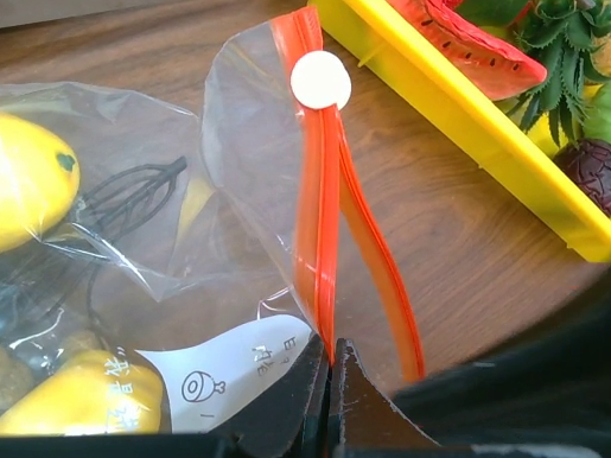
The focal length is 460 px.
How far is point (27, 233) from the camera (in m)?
0.198
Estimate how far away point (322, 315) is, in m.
0.136
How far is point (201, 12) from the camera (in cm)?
27.4
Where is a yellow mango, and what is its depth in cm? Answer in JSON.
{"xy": [14, 184], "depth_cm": 18.5}
